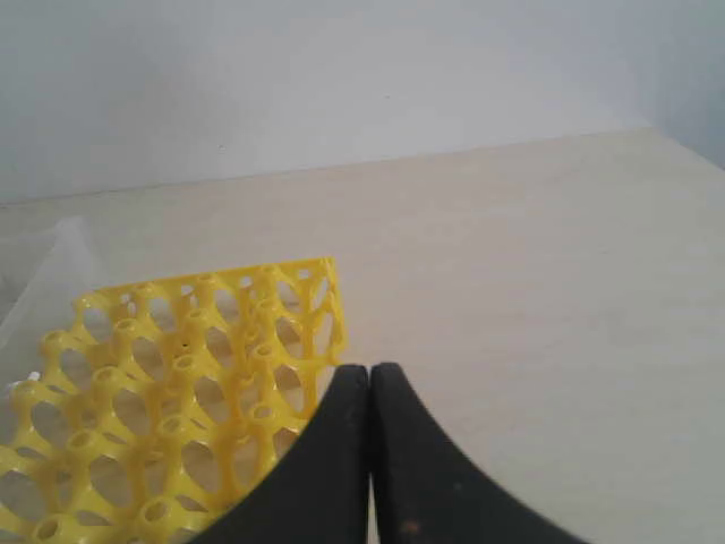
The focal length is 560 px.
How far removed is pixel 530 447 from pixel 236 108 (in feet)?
1.61

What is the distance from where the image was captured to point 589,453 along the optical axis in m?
0.32

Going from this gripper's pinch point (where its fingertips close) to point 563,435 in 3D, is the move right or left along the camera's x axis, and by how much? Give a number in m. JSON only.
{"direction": "right", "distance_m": 0.117}

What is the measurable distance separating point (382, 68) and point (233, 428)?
45.4cm

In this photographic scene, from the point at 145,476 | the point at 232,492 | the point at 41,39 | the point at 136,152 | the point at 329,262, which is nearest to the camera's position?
the point at 232,492

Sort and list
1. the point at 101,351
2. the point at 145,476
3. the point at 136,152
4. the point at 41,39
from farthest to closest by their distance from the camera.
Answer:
the point at 136,152 > the point at 41,39 > the point at 101,351 > the point at 145,476

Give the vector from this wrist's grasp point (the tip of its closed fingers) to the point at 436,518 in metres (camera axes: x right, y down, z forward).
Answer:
(0.007, -0.003, -0.056)

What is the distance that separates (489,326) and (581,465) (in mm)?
123

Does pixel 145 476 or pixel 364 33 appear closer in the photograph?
pixel 145 476

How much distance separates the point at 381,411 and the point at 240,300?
0.33m

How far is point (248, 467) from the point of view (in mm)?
310

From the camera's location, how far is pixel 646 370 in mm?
365

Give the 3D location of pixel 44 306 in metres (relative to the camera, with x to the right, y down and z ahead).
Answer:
(-0.227, 0.041, 0.406)

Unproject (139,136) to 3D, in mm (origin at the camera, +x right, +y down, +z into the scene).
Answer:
(-258, -132, 657)

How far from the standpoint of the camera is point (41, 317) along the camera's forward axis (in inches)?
15.79

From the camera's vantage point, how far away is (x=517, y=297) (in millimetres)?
439

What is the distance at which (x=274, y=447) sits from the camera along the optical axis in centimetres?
29.7

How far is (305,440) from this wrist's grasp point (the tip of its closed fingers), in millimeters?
36

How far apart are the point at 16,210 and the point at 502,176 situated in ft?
1.84

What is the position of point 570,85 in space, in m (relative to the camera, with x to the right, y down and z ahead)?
(0.249, -0.195, 0.667)

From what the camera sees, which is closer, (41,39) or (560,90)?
(41,39)

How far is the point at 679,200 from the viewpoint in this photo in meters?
0.55

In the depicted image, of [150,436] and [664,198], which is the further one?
[664,198]

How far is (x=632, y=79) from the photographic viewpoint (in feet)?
2.20

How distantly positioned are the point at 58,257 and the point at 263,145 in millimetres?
296

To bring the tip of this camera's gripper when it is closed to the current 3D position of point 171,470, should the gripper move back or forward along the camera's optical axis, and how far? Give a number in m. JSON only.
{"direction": "forward", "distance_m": 0.165}

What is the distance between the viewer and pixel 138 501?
0.30m
